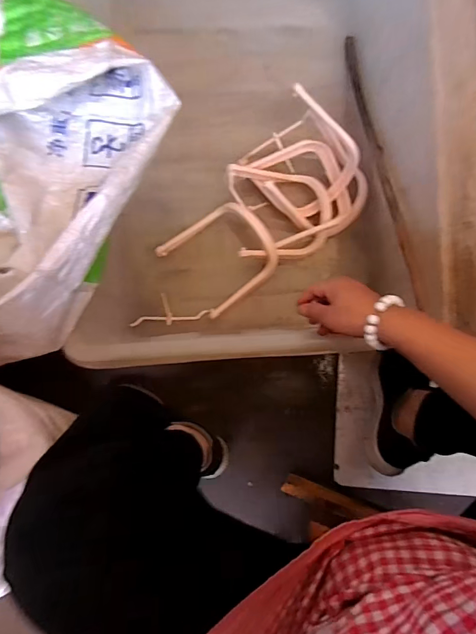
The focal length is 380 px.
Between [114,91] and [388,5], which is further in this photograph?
[388,5]

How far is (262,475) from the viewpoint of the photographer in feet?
2.37

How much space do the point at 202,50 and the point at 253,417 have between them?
78.0cm

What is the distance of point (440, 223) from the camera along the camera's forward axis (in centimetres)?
54.8

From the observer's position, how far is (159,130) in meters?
0.47

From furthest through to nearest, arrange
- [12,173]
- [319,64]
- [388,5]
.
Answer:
[319,64]
[388,5]
[12,173]

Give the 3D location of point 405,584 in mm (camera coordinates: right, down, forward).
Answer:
(117, 188, 263)

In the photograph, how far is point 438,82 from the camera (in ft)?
1.84

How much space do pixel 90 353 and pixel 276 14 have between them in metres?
0.85

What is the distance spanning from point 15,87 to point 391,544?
0.63 m

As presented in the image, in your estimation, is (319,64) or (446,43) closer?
(446,43)

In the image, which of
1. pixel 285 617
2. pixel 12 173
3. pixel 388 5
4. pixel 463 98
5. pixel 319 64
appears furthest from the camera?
pixel 319 64

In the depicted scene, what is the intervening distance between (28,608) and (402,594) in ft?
0.87

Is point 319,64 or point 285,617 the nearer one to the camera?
point 285,617

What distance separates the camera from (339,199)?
2.501 feet

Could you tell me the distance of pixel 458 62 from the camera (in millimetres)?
544

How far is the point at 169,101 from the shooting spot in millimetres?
478

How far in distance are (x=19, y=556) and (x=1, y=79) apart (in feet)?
1.69

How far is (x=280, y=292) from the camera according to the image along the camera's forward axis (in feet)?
2.53

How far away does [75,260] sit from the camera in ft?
1.40

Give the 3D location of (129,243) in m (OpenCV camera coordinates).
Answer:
(-0.205, -0.138, 0.710)

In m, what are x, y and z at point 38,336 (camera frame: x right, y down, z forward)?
(-0.242, 0.025, 0.448)

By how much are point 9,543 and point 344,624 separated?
0.25 m
